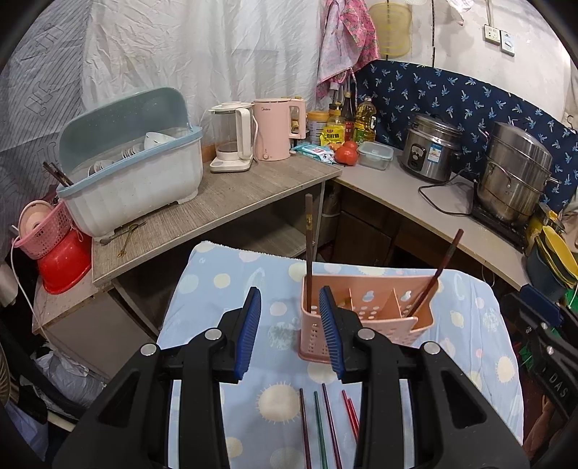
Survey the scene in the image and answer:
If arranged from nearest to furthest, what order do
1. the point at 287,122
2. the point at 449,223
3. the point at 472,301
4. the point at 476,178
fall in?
the point at 472,301, the point at 449,223, the point at 287,122, the point at 476,178

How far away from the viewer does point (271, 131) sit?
725 millimetres

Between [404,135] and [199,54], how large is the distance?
42.79 inches

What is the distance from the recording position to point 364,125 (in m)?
0.932

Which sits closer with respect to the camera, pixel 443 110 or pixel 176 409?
pixel 176 409

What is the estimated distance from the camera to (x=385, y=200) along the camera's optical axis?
64.7cm

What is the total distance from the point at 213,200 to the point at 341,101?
2.792 ft

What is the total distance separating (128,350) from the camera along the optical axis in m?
0.521

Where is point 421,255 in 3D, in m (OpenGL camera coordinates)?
(0.479, -0.076, -0.701)

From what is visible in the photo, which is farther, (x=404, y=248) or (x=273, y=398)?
(x=404, y=248)

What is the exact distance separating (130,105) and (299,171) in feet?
1.881

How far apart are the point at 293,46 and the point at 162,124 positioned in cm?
69.6

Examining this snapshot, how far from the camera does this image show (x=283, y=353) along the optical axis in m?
0.319

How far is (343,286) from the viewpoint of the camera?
277mm

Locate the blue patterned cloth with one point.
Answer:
[224,289]

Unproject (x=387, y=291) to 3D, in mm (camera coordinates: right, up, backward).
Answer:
(134, -79, -277)

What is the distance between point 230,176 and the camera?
0.686m

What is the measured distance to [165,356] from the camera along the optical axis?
6.5 centimetres

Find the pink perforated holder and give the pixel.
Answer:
(366, 322)
